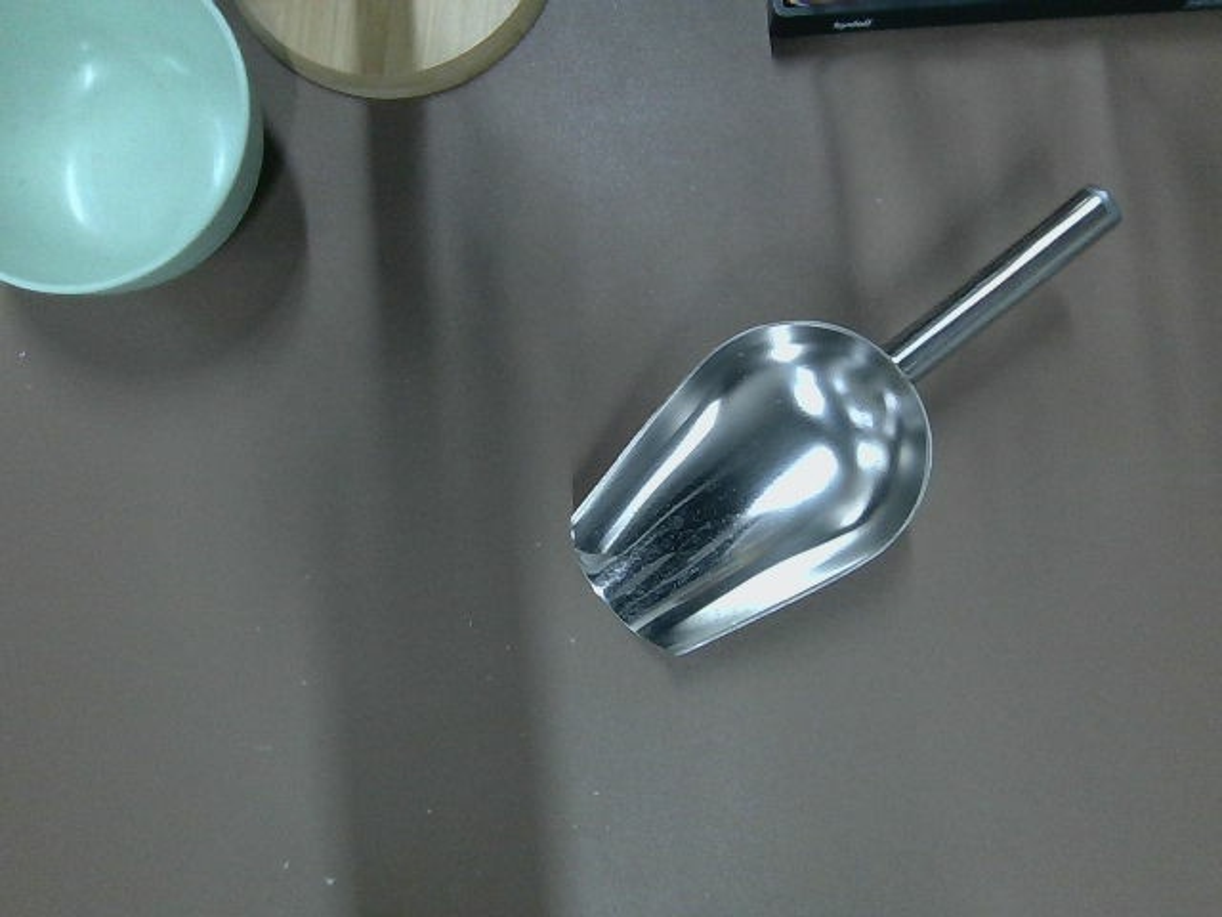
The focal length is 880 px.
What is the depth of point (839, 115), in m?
0.371
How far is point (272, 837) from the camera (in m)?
0.369
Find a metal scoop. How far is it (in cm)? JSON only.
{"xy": [778, 472], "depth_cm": 34.0}
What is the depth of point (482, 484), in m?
0.371
